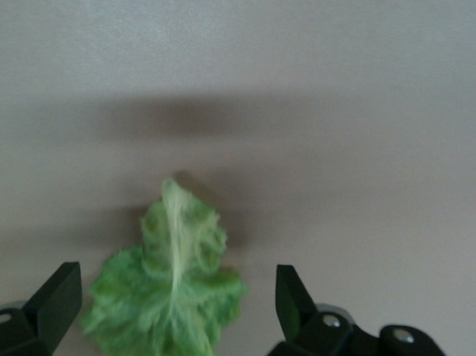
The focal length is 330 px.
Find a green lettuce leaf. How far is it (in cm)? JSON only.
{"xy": [165, 300], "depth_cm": 24.1}
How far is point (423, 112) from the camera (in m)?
0.246
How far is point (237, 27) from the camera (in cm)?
22.0
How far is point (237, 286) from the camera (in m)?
0.247
